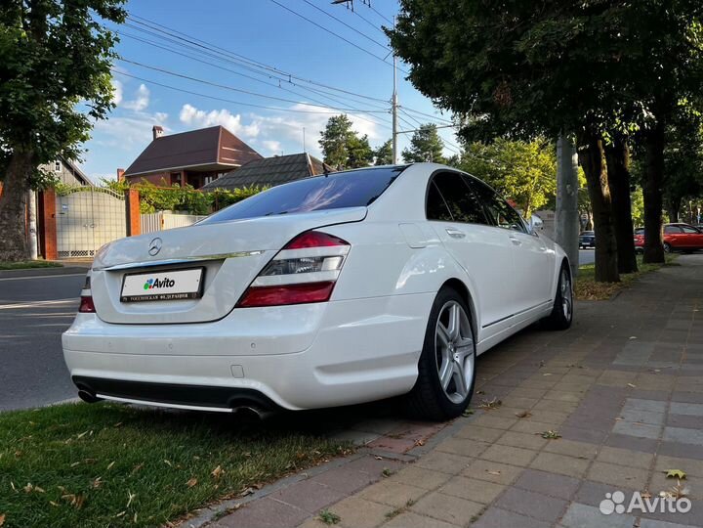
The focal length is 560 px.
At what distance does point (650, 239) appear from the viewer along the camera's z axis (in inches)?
703

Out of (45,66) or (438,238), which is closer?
(438,238)

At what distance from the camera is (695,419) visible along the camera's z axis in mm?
3227

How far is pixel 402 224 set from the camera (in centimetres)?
317

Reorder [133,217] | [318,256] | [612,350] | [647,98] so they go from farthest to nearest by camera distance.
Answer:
[133,217] → [647,98] → [612,350] → [318,256]

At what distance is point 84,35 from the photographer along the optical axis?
1719 cm

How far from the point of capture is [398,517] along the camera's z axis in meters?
2.22

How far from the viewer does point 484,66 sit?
7.58 m

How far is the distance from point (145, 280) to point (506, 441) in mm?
2092

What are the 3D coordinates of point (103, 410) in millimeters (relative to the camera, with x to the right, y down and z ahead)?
(-1631, 962, 3699)

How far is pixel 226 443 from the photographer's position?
9.80ft

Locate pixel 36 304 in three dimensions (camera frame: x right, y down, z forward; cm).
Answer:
(-520, 67, 927)

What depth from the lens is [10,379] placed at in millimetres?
4633

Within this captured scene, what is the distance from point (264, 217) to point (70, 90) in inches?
662

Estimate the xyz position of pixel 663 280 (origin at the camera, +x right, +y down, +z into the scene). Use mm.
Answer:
(6786, 350, 12211)

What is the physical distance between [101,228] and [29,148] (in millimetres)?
7645

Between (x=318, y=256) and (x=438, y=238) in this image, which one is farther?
(x=438, y=238)

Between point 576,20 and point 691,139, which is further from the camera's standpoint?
point 691,139

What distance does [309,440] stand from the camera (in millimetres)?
2979

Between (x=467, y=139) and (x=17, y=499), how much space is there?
9331mm

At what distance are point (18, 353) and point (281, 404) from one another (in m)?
4.18

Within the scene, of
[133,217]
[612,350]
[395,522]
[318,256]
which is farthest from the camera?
[133,217]

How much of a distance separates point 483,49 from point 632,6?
6.45 ft
